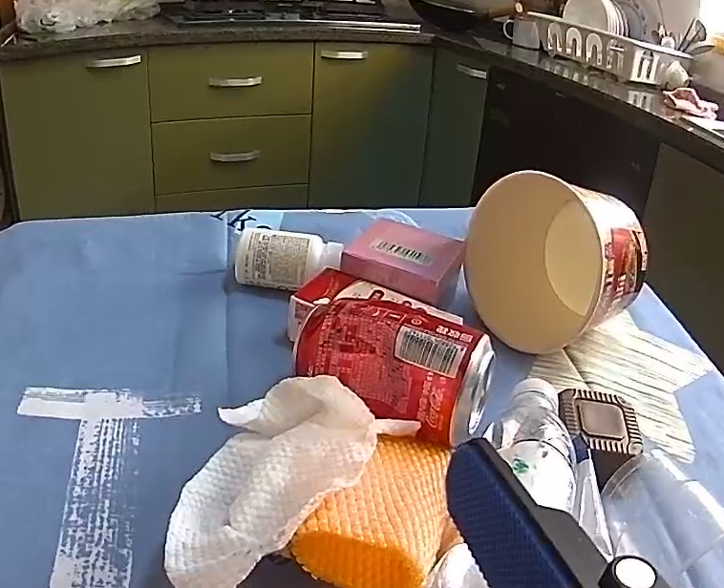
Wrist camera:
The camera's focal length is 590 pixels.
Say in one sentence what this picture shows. A pile of mixed household items and packaging sits on a blue-covered table in a kitchen with green cabinets.
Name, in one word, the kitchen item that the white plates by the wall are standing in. Rack
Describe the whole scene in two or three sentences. A table with a blue cover holds a cluster of items, including a dented red can, a large paper tub on its side, small boxes, a white pill-style bottle, a crumpled white paper towel, an orange textured sponge-like object and clear plastic items. A dark blue gripper finger reaches in from the bottom edge. Behind the table are green kitchen cabinets, a dark counter with a stove, and a white dish rack full of dishes.
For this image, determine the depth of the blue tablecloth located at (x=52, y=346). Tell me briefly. Looking through the camera, the blue tablecloth located at (x=52, y=346) is about 37.2 cm away.
